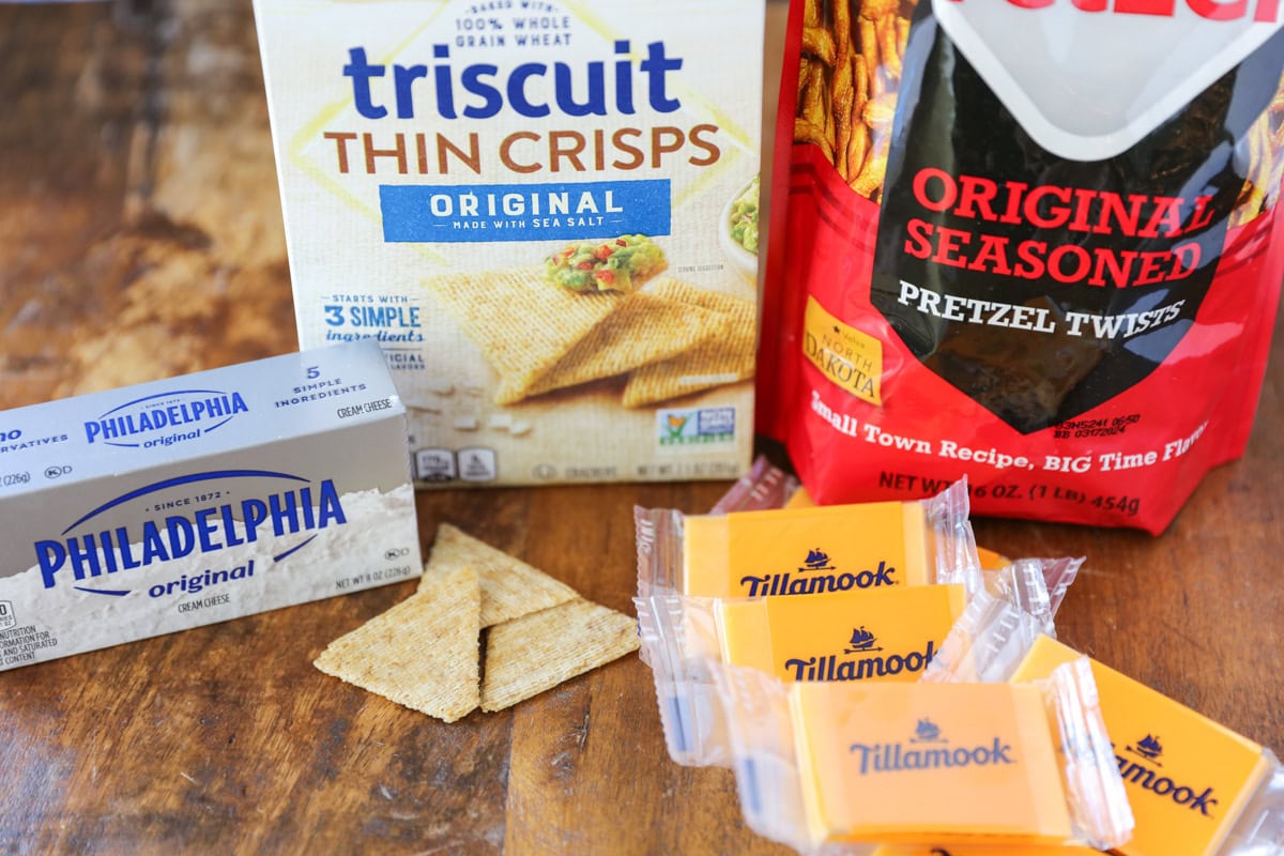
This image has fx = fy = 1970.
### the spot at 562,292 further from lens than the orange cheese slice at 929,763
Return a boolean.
True

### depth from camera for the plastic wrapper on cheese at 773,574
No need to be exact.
About 50 centimeters

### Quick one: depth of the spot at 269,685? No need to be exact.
About 49 centimeters

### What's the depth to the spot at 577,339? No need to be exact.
About 53 centimeters

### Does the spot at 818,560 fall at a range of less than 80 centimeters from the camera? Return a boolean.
True

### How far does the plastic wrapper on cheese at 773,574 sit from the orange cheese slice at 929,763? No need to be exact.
About 8 centimeters

